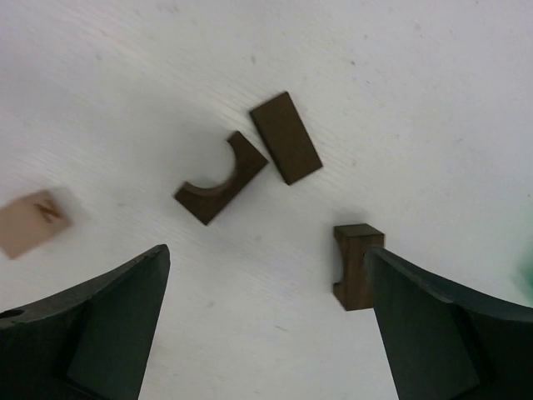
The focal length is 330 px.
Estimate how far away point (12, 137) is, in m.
0.205
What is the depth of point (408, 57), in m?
0.237
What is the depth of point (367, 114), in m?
0.243
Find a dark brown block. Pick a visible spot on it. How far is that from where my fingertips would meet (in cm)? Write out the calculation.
Where the fingertips would meet: at (270, 244), depth: about 14.9 cm
Dark brown block: at (276, 120), depth: about 22.0 cm
Forward = object depth - fingertip depth = 22.0 - 14.9 = 7.1 cm
Right of the fingertips: about 0.4 cm
Down from the fingertips: about -7.5 cm
Straight-line distance = sqrt(forward^2 + right^2 + down^2) = sqrt(7.1^2 + 0.4^2 + (-7.5)^2) = 10.3 cm
